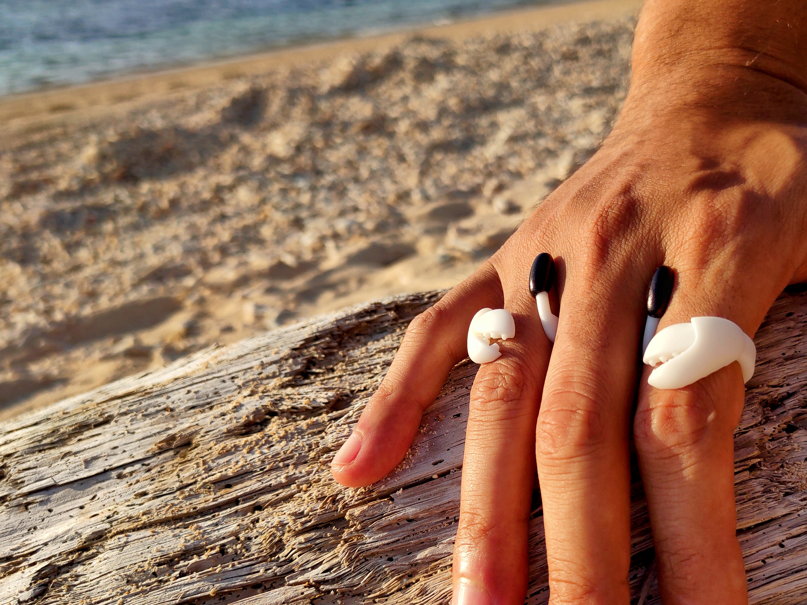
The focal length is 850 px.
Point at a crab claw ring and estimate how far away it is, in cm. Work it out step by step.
Pixel: (698, 351)
Endpoints: (645, 362), (753, 341)
Apparent span = sqrt((753 - 645)**2 + (362 - 341)**2) = 110 px
Real span ~ 2.2 cm
Distance = focal length * real span / apparent span = 850 * 2.2 / 110 = 17.0 cm
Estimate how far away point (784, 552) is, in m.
0.175
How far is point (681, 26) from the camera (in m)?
0.227
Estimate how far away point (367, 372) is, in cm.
23.2
